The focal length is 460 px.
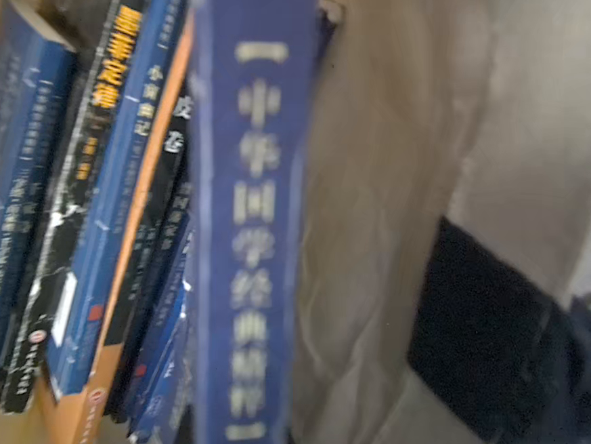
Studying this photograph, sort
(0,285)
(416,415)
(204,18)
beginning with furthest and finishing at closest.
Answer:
(0,285) > (416,415) > (204,18)

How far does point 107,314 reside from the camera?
0.618 ft

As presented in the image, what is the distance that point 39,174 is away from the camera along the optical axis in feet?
0.58

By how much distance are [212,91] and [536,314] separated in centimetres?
7.7

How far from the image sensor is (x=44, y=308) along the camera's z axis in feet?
0.64

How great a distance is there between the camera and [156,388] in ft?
0.70

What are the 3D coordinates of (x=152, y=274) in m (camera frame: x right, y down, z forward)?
(-0.064, 0.021, 0.196)

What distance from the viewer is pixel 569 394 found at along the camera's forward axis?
92mm

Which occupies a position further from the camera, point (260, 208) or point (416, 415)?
point (416, 415)

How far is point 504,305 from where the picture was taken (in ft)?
0.32

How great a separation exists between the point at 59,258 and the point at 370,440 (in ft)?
0.46

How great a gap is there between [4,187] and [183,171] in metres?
0.08

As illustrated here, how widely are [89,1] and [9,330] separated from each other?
0.15 m

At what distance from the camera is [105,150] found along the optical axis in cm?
17.8

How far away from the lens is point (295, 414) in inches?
5.95

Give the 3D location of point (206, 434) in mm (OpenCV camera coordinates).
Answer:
(-11, 24, 56)

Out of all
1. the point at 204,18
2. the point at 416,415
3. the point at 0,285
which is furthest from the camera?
the point at 0,285

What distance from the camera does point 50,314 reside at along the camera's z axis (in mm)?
199

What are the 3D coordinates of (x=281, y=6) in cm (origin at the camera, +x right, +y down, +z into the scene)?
(-0.1, -1.9, 4.0)

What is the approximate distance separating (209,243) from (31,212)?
0.560ft

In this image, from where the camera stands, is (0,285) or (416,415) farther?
(0,285)

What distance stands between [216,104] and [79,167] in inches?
6.21

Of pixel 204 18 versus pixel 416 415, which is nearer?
pixel 204 18
